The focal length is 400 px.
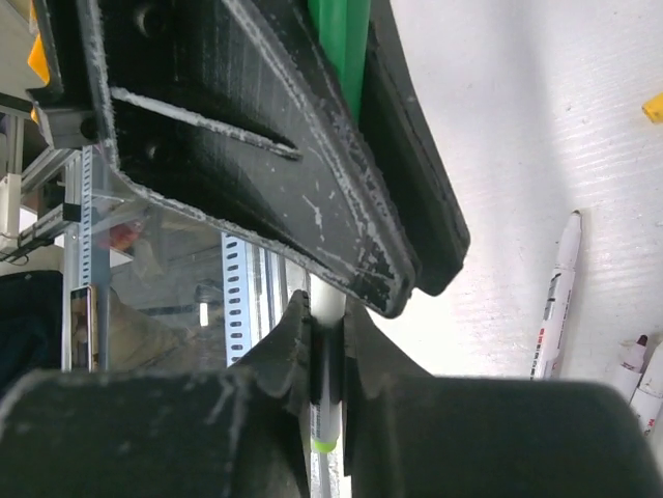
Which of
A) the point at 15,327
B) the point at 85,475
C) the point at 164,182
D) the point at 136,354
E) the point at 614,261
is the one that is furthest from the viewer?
the point at 15,327

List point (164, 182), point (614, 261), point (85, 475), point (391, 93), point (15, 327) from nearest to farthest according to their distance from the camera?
1. point (85, 475)
2. point (391, 93)
3. point (164, 182)
4. point (614, 261)
5. point (15, 327)

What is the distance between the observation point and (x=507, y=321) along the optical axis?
22.6 cm

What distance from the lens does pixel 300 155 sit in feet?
0.258

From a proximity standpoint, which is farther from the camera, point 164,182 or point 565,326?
point 565,326

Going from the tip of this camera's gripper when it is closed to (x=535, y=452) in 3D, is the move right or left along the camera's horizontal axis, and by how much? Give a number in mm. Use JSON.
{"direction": "right", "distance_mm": 17}

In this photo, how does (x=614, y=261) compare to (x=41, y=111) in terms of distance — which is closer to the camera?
(x=41, y=111)

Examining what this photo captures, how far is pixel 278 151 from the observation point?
3.24 inches

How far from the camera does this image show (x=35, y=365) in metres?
0.877

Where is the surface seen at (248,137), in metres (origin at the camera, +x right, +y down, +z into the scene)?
(-0.018, -0.024, 0.084)

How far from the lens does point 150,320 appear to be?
0.494m

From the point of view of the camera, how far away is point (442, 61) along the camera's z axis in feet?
0.860

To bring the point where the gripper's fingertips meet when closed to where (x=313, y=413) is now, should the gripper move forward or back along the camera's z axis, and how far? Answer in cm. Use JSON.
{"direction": "back", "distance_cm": 2.9}

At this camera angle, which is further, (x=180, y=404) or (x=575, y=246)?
(x=575, y=246)

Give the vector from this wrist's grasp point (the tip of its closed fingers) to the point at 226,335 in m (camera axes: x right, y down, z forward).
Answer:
(-0.102, 0.063, 0.239)

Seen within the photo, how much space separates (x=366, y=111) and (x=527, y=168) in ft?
0.561

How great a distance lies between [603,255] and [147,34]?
0.213 m

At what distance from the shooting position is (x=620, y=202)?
0.196 metres

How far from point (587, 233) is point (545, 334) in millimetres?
56

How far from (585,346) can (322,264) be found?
178 millimetres

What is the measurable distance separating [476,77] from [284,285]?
21.2 cm

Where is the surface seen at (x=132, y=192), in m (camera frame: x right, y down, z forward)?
(-0.278, -0.082, 0.553)

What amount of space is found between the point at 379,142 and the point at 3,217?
95.7 centimetres

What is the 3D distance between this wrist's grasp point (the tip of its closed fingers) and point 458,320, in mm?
124

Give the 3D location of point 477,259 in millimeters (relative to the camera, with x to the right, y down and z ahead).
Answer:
(85, 5, 239)

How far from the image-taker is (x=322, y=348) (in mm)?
114

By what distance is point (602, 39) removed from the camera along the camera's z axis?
20.6 centimetres
